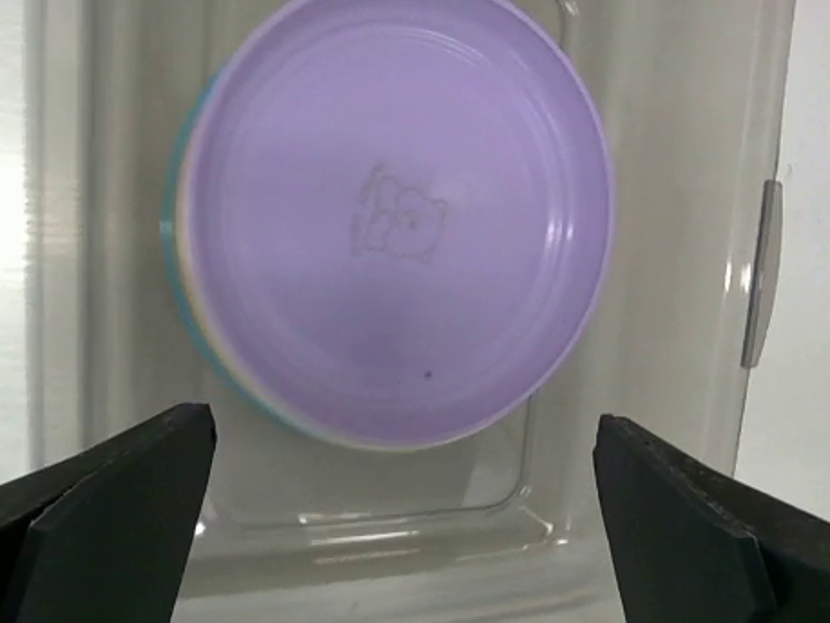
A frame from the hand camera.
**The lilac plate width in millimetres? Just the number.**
191

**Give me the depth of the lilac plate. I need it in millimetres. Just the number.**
303

